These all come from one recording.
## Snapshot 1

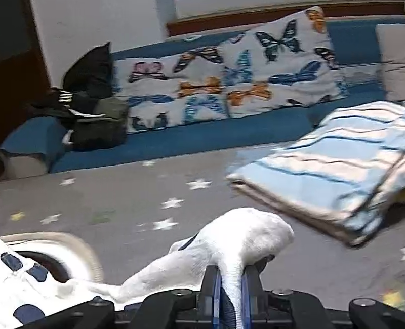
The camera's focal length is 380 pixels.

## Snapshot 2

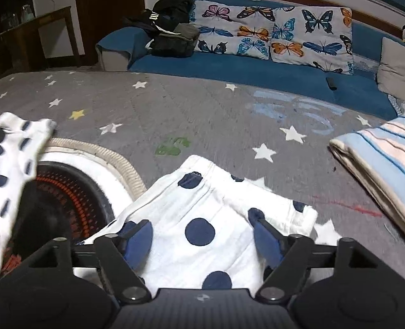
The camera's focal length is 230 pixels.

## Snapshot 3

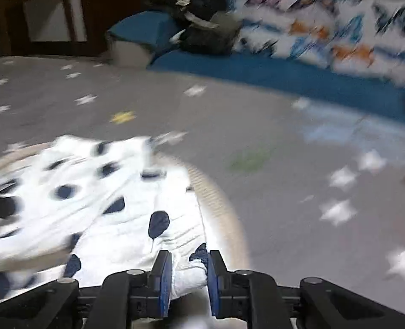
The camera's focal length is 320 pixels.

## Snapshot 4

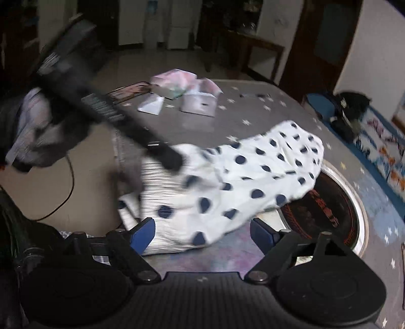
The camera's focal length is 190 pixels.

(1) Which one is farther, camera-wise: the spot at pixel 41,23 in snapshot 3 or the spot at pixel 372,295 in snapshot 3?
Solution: the spot at pixel 41,23 in snapshot 3
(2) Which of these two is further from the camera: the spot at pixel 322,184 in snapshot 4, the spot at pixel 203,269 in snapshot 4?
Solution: the spot at pixel 322,184 in snapshot 4
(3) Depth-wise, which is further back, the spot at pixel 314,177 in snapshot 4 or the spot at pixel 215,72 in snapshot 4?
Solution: the spot at pixel 215,72 in snapshot 4
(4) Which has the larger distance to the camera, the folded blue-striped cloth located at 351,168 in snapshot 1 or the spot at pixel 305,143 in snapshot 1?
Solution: the spot at pixel 305,143 in snapshot 1
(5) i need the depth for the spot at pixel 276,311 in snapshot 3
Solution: 71 mm
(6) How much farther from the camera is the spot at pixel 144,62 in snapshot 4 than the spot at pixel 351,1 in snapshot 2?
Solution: 1385 mm
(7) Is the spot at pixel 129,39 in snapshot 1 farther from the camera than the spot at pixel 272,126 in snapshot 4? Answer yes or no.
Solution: yes
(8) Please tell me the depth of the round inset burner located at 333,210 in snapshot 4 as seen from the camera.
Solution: 332 mm
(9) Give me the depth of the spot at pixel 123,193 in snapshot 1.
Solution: 527 mm
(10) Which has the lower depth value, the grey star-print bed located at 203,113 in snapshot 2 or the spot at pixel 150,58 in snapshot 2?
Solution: the grey star-print bed located at 203,113 in snapshot 2
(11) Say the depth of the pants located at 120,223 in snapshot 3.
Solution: 184 mm
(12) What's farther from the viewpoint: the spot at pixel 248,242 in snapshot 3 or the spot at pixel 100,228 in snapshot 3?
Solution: the spot at pixel 248,242 in snapshot 3
